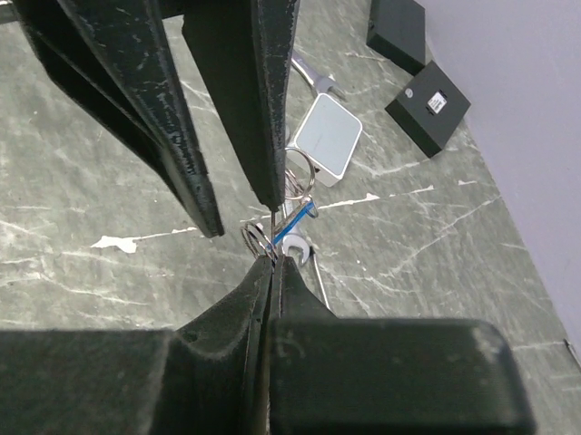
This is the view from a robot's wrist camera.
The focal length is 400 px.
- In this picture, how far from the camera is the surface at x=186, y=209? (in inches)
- 5.3 in
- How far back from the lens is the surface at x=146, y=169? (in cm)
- 35.8 cm
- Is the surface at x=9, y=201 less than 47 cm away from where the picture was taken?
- yep
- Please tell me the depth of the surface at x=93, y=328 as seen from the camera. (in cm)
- 29.2 cm
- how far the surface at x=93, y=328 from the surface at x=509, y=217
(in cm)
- 60.7 cm
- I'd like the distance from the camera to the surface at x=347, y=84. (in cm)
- 54.8 cm
